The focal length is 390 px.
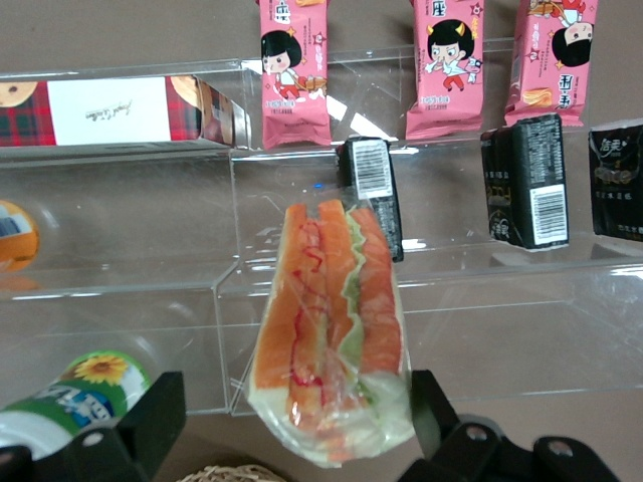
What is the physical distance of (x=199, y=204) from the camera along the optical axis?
35.7 centimetres

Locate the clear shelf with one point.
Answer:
(223, 336)

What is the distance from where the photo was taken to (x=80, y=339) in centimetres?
22.6

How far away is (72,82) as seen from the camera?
0.781 feet

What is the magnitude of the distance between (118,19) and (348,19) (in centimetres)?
20.3

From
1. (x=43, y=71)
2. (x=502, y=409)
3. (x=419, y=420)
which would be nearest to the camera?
(x=419, y=420)

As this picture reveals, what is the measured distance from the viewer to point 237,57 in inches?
13.44

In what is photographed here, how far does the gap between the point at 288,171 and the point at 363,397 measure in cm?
26.5

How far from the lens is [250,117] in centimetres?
34.5

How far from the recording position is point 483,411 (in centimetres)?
38.6

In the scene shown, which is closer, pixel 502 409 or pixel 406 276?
pixel 406 276

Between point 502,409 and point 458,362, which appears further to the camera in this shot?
point 502,409

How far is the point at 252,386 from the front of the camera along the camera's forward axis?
0.117m

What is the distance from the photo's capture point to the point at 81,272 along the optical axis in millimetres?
342

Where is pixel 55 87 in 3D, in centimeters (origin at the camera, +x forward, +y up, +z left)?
(23.8, 9.6, 16.8)

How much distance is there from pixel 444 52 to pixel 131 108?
0.711 feet

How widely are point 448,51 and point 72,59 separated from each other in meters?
0.322

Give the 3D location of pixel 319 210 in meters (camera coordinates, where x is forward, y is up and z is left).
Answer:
(0.199, 0.016, 0.003)
